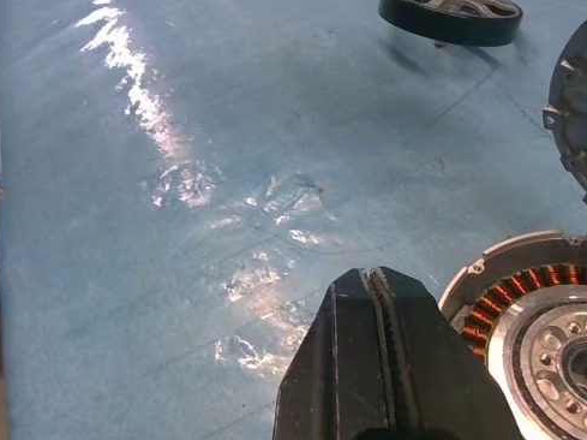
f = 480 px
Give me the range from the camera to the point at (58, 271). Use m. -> 0.213m
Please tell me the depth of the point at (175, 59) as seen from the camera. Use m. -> 0.318m
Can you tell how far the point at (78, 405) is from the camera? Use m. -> 0.171m
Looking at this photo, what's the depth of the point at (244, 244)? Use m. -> 0.211m
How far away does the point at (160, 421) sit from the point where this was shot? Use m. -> 0.164m
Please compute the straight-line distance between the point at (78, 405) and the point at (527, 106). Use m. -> 0.252m
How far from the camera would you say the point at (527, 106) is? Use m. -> 0.249m
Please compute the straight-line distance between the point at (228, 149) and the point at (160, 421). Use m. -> 0.141m
